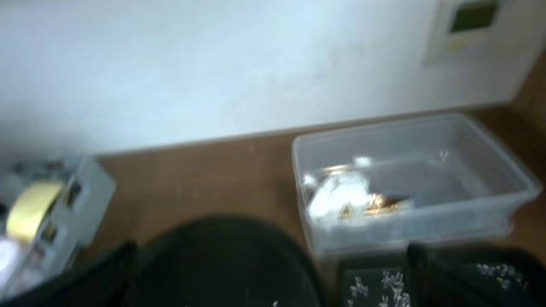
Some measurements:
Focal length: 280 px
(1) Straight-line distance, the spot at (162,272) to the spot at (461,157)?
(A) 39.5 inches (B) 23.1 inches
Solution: (B) 23.1 inches
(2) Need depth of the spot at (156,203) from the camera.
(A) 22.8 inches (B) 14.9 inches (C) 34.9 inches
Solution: (A) 22.8 inches
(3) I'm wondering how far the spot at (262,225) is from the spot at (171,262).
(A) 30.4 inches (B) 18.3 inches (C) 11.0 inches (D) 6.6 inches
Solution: (D) 6.6 inches
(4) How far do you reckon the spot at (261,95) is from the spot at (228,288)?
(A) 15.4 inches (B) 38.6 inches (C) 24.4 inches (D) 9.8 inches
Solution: (A) 15.4 inches
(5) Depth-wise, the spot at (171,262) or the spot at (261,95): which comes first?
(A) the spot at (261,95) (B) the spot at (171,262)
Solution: (B) the spot at (171,262)
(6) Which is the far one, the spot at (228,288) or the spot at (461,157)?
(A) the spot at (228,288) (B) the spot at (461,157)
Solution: (B) the spot at (461,157)
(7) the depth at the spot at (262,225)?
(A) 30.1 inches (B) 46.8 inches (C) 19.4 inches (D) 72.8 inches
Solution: (C) 19.4 inches
